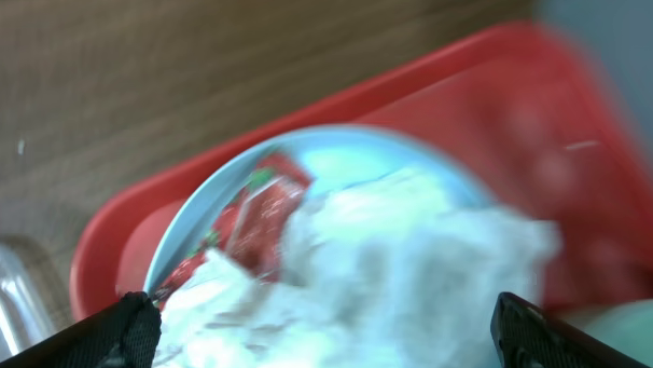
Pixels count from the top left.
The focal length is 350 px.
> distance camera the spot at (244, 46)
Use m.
Looks like 0.202 metres.
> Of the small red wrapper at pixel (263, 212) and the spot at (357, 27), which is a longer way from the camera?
I'd go with the spot at (357, 27).
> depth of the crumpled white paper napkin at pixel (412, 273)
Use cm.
Depth: 16.9 centimetres.
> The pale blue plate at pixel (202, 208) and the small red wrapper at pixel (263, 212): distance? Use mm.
Approximately 29 millimetres.
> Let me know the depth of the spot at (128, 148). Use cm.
Roughly 18.8 centimetres from the viewpoint.
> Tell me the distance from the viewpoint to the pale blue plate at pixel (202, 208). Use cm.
Its depth is about 16.9 centimetres.
